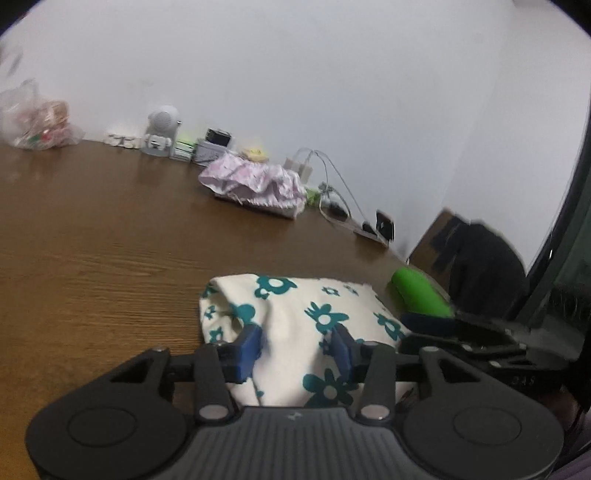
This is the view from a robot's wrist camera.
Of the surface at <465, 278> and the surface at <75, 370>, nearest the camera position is the surface at <75, 370>.
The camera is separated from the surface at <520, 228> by 90.2 centimetres.
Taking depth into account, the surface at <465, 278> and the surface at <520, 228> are 49.0 centimetres apart.
